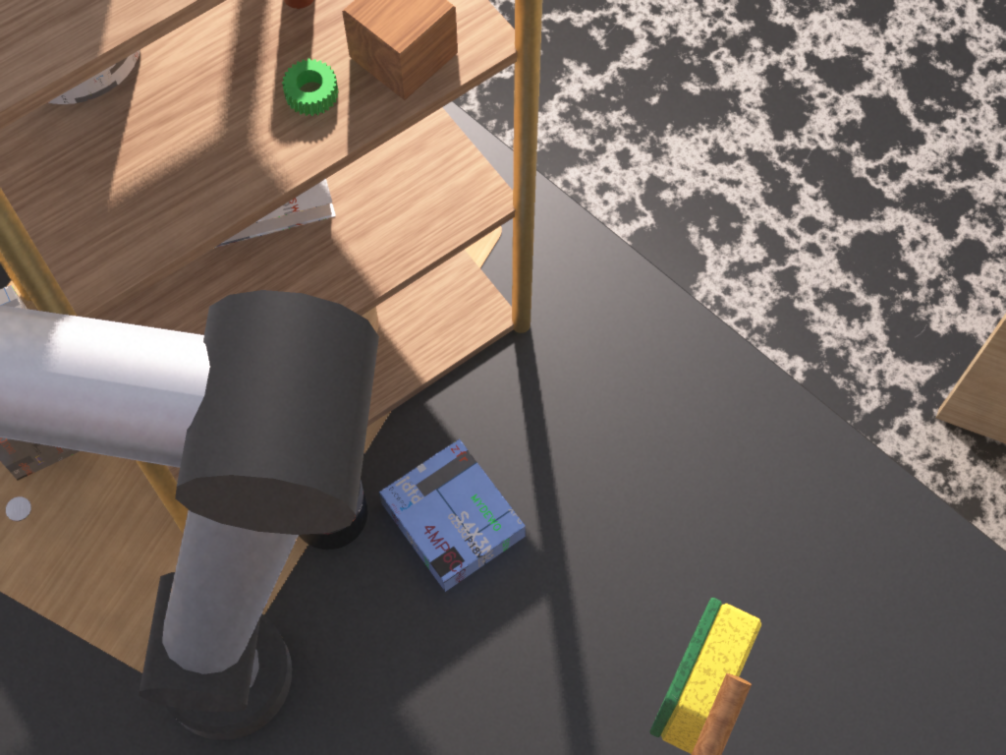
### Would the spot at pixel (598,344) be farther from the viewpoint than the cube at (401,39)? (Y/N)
Y

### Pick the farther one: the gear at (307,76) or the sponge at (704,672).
gear

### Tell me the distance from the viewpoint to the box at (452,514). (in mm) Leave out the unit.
1163

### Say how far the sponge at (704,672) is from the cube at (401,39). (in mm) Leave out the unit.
385

